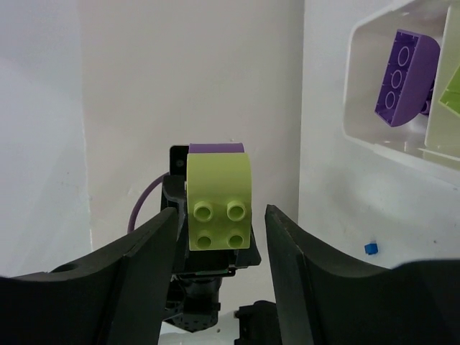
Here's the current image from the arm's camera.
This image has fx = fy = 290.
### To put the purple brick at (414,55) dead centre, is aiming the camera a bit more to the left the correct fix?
no

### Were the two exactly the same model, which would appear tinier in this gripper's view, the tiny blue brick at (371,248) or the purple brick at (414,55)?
the tiny blue brick

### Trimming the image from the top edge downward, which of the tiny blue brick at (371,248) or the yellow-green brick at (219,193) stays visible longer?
the tiny blue brick

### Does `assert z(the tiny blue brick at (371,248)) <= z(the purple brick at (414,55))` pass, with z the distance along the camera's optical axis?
no

